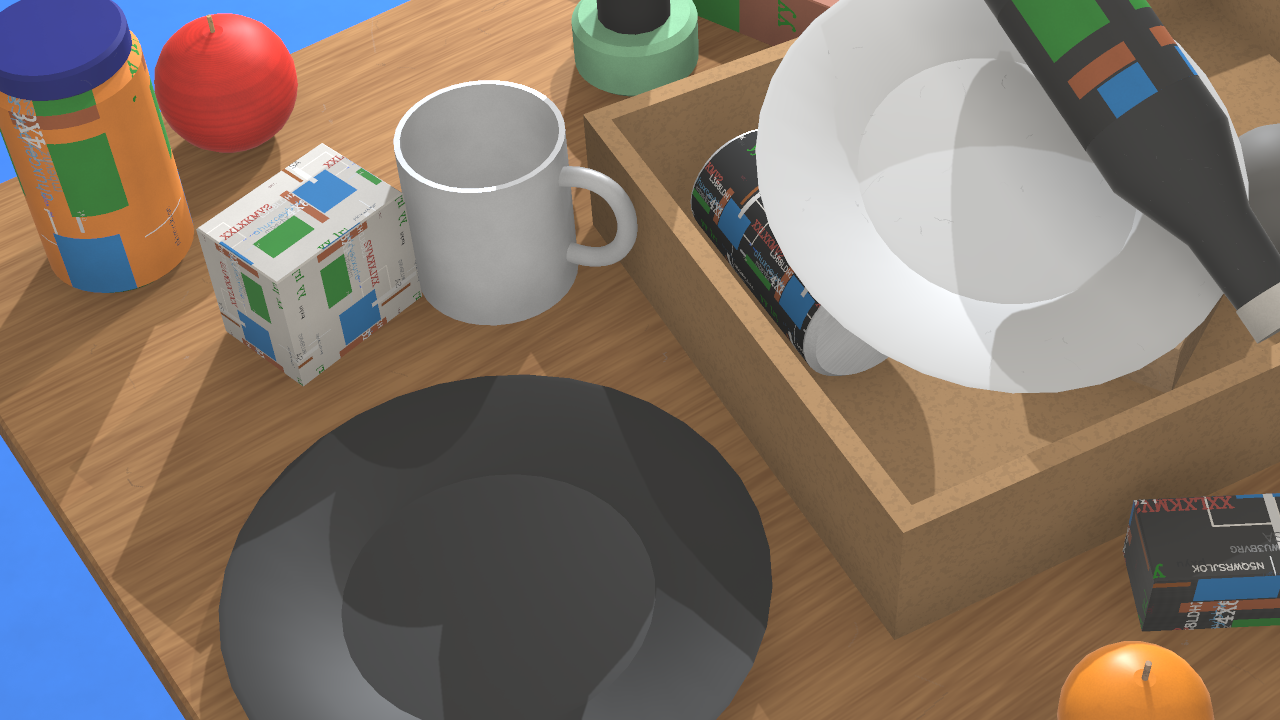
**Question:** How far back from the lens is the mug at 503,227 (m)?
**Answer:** 0.933

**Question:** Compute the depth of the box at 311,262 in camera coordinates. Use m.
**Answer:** 0.916

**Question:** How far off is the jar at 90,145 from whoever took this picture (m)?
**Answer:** 0.932

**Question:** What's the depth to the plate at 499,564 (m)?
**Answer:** 0.873

